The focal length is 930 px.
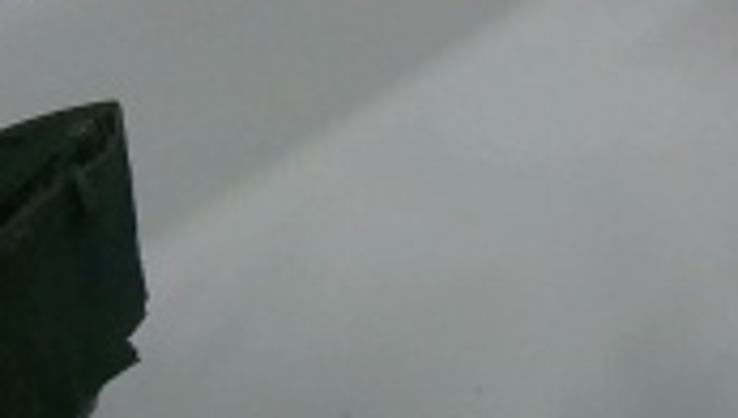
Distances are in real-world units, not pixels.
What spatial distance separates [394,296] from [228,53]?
81 mm

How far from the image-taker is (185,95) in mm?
226

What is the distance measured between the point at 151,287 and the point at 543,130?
0.323 feet

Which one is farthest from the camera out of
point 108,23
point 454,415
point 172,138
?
point 108,23

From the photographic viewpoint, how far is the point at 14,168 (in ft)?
0.274

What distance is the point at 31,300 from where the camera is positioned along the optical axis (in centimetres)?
8.0

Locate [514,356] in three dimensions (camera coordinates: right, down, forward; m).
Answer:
(0.030, 0.029, 0.188)

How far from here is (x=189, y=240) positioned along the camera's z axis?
0.202m

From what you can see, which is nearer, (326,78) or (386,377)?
(386,377)

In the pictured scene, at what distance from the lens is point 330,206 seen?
0.209 m

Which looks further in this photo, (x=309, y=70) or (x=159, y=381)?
(x=309, y=70)

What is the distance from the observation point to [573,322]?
0.637 feet

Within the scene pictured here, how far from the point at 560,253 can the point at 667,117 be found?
5.6cm

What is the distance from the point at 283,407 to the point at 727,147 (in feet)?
0.420

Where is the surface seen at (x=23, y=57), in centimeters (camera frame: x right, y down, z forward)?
(-8.1, -3.7, 23.0)

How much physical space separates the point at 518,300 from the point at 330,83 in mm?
74

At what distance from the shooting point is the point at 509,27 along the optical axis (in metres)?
0.250

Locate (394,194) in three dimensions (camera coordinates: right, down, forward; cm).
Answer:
(0.6, -0.4, 21.2)

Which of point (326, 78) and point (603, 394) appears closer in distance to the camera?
point (603, 394)

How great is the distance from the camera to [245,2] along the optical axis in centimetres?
24.8

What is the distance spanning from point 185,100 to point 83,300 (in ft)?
0.471

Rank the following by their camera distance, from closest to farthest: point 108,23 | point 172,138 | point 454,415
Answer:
point 454,415 < point 172,138 < point 108,23

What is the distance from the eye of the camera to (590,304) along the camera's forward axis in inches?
7.75
